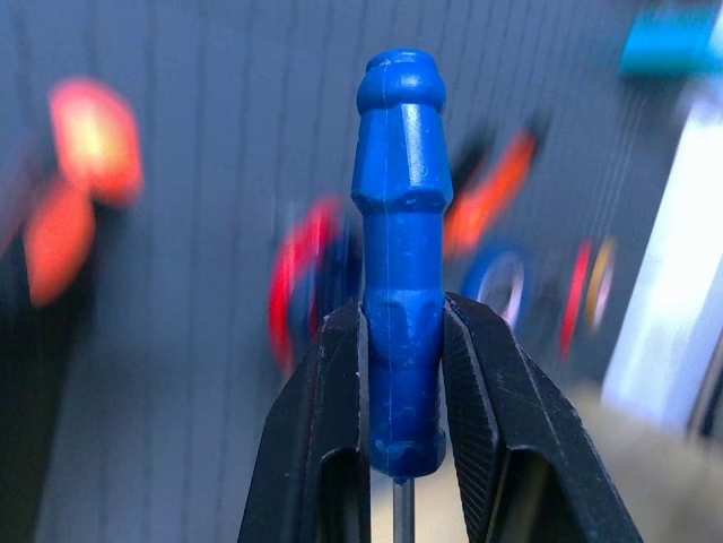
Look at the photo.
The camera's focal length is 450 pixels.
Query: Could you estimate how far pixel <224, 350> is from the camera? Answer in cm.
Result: 29.6 cm
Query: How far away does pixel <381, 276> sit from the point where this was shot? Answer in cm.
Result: 9.6 cm
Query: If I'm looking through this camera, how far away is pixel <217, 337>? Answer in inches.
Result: 11.4 in
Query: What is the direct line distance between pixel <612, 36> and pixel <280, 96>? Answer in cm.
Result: 41.0 cm
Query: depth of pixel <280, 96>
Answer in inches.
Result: 10.6 in
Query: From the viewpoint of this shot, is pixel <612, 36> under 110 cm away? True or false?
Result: true
